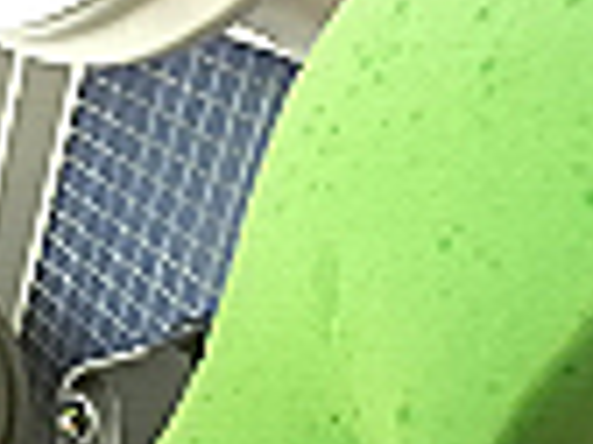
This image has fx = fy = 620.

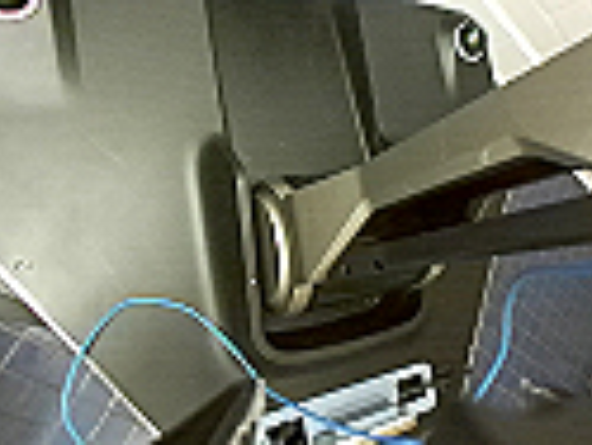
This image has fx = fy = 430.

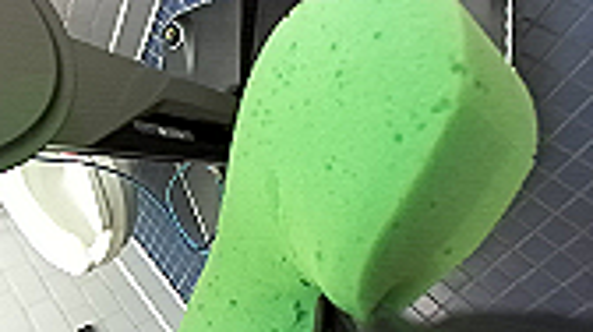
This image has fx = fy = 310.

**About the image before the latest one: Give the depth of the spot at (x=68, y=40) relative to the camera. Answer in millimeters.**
~389 millimetres.

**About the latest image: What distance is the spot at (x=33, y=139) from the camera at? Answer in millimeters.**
~178 millimetres.

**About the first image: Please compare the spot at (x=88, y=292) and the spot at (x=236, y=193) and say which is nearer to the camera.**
The spot at (x=236, y=193).

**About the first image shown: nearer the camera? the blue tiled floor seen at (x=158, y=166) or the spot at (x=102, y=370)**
The spot at (x=102, y=370).

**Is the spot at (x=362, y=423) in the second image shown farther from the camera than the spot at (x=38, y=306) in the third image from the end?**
No.

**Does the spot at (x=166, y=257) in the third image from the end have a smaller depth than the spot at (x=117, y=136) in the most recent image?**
No.

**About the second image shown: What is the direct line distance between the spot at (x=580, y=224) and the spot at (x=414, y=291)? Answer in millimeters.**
~319 millimetres.

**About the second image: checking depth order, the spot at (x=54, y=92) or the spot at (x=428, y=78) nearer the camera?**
The spot at (x=54, y=92).

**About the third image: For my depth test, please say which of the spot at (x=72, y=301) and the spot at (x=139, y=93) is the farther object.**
The spot at (x=72, y=301).

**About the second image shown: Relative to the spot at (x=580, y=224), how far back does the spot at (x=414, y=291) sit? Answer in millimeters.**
~308 millimetres.

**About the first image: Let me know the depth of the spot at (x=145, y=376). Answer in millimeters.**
~639 millimetres.

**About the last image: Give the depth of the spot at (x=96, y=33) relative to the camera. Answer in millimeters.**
~1067 millimetres.

